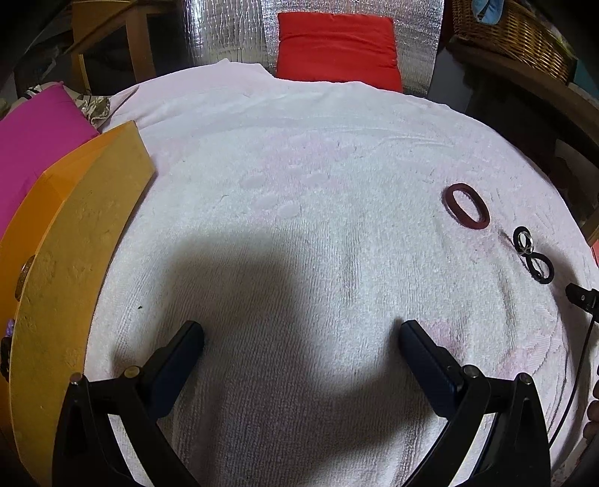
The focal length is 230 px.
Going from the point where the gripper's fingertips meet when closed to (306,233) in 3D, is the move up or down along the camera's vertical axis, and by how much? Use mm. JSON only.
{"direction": "up", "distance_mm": 50}

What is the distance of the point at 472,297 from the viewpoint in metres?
0.110

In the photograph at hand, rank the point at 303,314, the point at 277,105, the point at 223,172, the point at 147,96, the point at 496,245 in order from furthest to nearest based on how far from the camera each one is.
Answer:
the point at 147,96 > the point at 277,105 > the point at 223,172 > the point at 496,245 > the point at 303,314

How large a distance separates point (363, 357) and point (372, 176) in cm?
14.1

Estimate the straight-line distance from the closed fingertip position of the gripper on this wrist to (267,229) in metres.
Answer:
0.058

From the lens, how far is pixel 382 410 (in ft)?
0.267

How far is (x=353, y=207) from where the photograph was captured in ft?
0.505

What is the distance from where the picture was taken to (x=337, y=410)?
8.4cm

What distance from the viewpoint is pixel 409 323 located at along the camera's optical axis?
0.096 m

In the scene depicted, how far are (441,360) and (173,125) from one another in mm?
448

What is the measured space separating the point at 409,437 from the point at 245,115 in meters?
0.373

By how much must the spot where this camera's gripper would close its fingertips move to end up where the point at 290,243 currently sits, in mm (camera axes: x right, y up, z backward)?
(-5, 43, -7)

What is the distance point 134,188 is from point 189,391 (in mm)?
168

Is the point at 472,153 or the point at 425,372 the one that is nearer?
the point at 425,372

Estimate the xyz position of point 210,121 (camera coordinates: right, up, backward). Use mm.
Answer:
(-132, 202, -281)

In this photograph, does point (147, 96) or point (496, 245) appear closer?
point (496, 245)

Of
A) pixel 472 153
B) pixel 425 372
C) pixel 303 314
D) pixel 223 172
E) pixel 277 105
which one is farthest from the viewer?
pixel 277 105

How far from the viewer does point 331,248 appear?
0.134m

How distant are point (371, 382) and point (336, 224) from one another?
0.313ft

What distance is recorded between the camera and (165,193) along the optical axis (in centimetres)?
17.7

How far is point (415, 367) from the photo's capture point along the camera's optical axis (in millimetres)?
83

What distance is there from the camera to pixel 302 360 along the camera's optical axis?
0.098 m

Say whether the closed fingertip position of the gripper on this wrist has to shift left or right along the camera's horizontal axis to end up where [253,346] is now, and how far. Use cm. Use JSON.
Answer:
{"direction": "left", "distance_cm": 2.1}

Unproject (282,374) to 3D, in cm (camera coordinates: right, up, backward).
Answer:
(-0.7, -5.3, -9.4)

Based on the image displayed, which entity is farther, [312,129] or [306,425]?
[312,129]

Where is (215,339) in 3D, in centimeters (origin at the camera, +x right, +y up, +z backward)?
(-4.2, -4.1, -10.3)

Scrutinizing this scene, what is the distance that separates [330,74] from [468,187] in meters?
0.575
